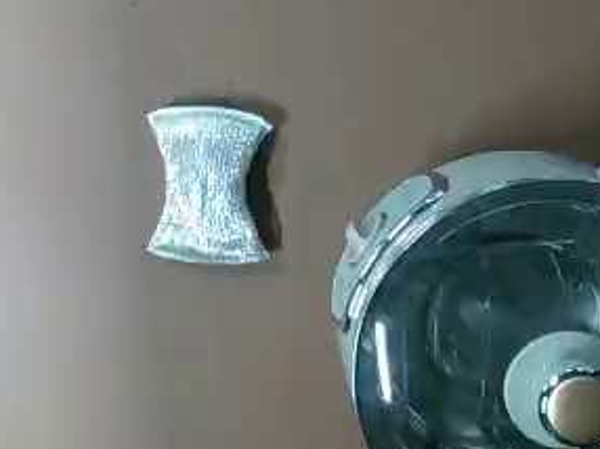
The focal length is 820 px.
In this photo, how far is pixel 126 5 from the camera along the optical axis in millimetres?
598

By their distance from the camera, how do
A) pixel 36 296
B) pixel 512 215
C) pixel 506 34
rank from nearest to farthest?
pixel 512 215 < pixel 506 34 < pixel 36 296

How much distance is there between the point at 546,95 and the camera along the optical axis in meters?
0.604

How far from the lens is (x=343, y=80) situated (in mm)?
605

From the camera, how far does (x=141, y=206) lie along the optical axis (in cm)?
62.5

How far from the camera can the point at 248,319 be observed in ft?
2.098

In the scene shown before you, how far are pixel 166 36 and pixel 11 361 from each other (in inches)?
11.44

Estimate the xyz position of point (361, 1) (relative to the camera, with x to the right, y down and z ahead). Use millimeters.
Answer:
(45, -164, 595)

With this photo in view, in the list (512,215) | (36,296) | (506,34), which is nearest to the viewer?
(512,215)

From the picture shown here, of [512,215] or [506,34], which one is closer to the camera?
[512,215]

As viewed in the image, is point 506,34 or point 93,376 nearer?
point 506,34

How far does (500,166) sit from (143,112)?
0.265 m

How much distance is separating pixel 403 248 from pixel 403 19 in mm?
194

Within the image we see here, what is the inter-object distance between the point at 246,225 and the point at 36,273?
0.175 meters

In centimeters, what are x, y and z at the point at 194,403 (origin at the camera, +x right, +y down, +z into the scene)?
(-8.6, 14.4, 65.2)

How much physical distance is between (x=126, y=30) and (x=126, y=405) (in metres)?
0.298

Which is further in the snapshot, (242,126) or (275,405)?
(275,405)

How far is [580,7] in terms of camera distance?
59.3 cm

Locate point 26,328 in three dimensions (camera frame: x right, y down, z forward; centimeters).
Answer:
(-22.1, 8.4, 64.4)

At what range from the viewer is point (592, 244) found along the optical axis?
22.16 inches

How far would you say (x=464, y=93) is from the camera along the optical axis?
0.605 meters

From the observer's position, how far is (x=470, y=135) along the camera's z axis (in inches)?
24.04

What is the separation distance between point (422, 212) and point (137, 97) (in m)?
0.241
